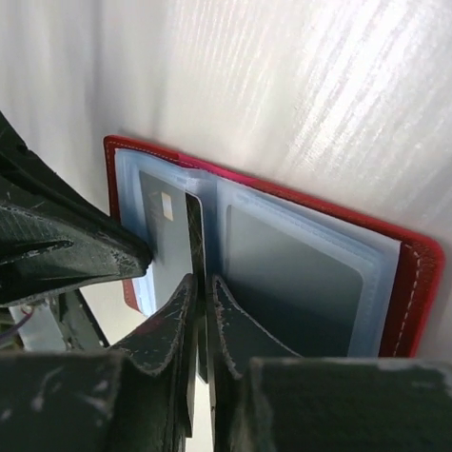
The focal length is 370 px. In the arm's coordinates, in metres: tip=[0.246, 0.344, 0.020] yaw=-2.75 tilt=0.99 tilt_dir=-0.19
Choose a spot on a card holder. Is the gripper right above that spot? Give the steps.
Card holder: pixel (421, 255)
Where the gripper would land: (219, 275)
Offset right in the image ≈ 0.073 m
Offset up in the image ≈ 0.039 m
Image right, in the arm's axes = (cos(yaw), sin(yaw)) = (cos(-2.75), sin(-2.75)) = (-0.924, -0.382)
Image up, in the arm's axes = (-sin(yaw), cos(yaw)) = (0.382, -0.924)
Move = offset right × image right + offset up × image up = 0.073 × (-0.924, -0.382) + 0.039 × (0.382, -0.924) = (-0.053, -0.064) m
New position = tip + move = (0.246, 0.344) + (-0.053, -0.064) = (0.193, 0.280) m
Distance to move = √((-0.053)² + (-0.064)²) = 0.083 m
Lined up (within 0.02 m)? 0.083 ≥ 0.02, so no
